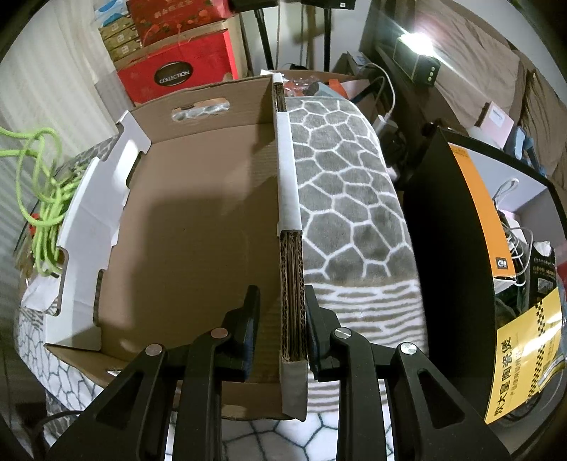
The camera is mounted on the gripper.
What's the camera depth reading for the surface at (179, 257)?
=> Relative to the camera, the surface at (179, 257) sits at a depth of 15.8 cm.
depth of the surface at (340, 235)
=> Relative to the camera, the surface at (340, 235) sits at a depth of 16.2 cm.
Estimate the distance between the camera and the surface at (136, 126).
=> In camera coordinates, the surface at (136, 126) has a depth of 18.9 cm.
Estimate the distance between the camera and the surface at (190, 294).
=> From the viewpoint of this photo, the surface at (190, 294) is 14.4 cm away.
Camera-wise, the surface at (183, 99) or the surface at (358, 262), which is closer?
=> Depth-wise, of the surface at (183, 99) and the surface at (358, 262), the nearer is the surface at (358, 262).
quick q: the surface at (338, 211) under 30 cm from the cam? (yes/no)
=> Yes.
